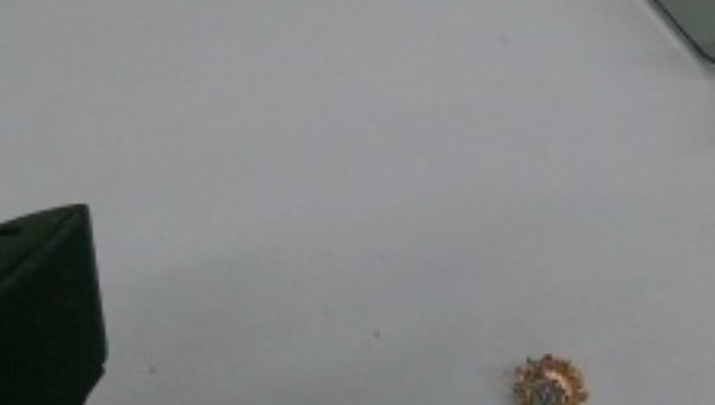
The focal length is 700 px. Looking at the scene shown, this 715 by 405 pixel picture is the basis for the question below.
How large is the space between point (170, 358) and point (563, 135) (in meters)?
0.117

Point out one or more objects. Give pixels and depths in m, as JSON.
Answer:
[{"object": "small gold flower-shaped brooch", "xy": [560, 400], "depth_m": 0.137}]

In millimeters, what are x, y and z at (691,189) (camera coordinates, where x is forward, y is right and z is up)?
(182, 89, 3)

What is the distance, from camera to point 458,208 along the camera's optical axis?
171 mm

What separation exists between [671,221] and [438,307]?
0.069 metres

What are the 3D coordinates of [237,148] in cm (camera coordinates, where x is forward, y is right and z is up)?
(17.5, -3.0, 1.3)

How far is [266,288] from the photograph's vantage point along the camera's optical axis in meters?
0.153

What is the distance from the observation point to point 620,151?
188 mm

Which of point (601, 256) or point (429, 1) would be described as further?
point (429, 1)

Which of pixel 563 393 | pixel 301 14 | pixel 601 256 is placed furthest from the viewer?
pixel 301 14

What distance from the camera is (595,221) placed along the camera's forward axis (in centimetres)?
17.3

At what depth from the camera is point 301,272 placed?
15.6 cm

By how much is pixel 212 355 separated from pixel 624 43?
15.7cm

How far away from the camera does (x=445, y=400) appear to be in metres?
0.141

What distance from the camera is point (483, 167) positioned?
0.588ft

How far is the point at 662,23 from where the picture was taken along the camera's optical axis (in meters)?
0.223

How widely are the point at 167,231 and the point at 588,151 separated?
11.1 centimetres

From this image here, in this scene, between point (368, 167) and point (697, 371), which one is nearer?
point (697, 371)
